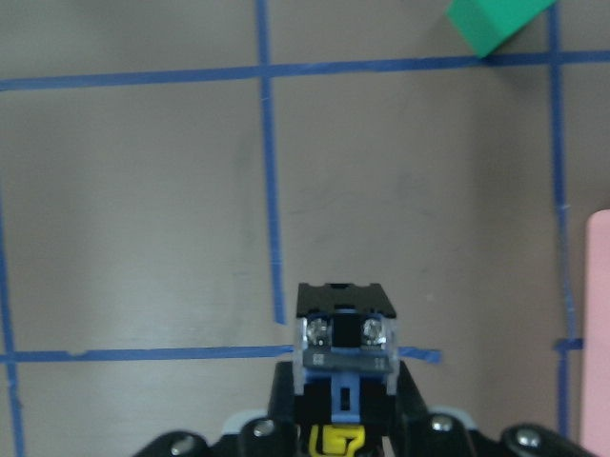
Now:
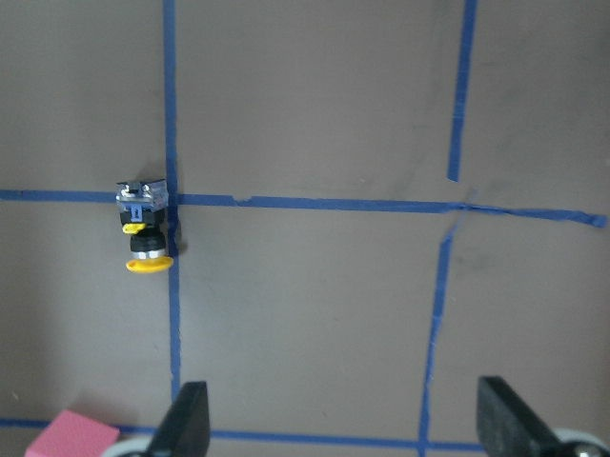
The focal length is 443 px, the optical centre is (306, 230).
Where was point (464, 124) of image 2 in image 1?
[283, 269]
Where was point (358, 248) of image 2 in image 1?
[196, 395]
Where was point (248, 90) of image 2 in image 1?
[73, 250]
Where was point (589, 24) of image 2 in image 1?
[388, 168]
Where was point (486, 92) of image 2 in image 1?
[300, 238]
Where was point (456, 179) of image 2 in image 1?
[282, 322]
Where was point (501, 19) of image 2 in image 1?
[304, 170]
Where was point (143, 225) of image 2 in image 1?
out of view
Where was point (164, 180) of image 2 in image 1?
out of view
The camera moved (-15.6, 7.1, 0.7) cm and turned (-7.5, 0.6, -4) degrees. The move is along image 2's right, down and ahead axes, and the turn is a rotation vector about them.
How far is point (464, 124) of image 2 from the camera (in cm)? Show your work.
In image 1: (283, 269)
Lens distortion: small
Without the rotation = (283, 269) rotated by (7.5, -0.6, 4) degrees = (278, 209)
Shift in x = 278 - 464 = -186 px
Pixels from centre = 278 - 306 = -28 px
Depth = (focal length × move right - pixels from centre × move ahead) / shift = (443 × (-15.6) - (-28) × 0.7) / (-186) = (-6910.8 - (-19.6)) / (-186) = -6891.2 / (-186) = 37.0 cm
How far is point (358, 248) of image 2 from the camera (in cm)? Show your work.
In image 1: (196, 395)
Lens distortion: small
Without the rotation = (196, 395) rotated by (7.5, -0.6, 4) degrees = (186, 324)
Shift in x = 186 - 358 = -172 px
Pixels from centre = 186 - 306 = -120 px
Depth = (focal length × move right - pixels from centre × move ahead) / shift = (443 × (-15.6) - (-120) × 0.7) / (-172) = (-6910.8 - (-84)) / (-172) = -6826.8 / (-172) = 39.7 cm
